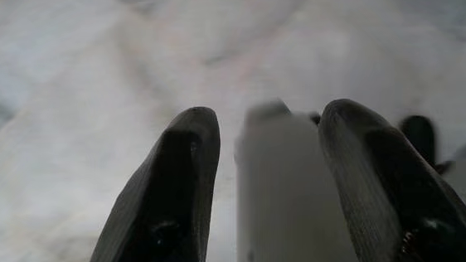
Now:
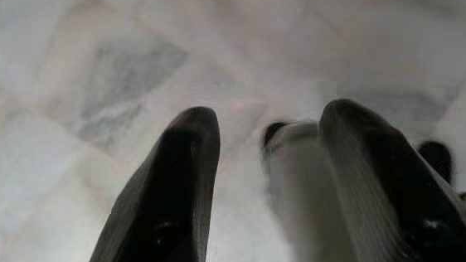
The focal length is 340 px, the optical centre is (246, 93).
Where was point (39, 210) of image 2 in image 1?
[70, 66]
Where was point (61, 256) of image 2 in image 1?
[87, 113]
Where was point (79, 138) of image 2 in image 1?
[119, 0]
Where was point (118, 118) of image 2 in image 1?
out of view
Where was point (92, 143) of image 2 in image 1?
[131, 7]
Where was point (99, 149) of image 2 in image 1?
[137, 14]
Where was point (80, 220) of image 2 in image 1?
[110, 80]
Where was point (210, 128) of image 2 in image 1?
on the gripper
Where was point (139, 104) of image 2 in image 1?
out of view
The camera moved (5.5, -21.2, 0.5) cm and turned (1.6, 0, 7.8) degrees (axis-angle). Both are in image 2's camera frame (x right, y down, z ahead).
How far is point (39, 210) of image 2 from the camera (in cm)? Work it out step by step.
Match in image 1: (70, 66)
Lens distortion: small
With the camera's turn undone = (70, 66) rotated by (-1.6, 0, -7.8) degrees = (69, 100)
Parallax in y = 100 - 210 = -110 px
Pixels from centre = 100 - 93 = 7 px
Depth = (focal length · move down - pixels from centre · move ahead) / parallax = (340 · (-21.2) - 7 · 0.5) / (-110) = (-7208 - 3.5) / (-110) = -7211.5 / (-110) = 65.6 cm
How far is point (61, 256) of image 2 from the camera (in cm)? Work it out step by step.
Match in image 1: (87, 113)
Lens distortion: small
With the camera's turn undone = (87, 113) rotated by (-1.6, 0, -7.8) degrees = (91, 144)
Parallax in y = 144 - 256 = -112 px
Pixels from centre = 144 - 93 = 51 px
Depth = (focal length · move down - pixels from centre · move ahead) / parallax = (340 · (-21.2) - 51 · 0.5) / (-112) = (-7208 - 25.5) / (-112) = -7233.5 / (-112) = 64.6 cm
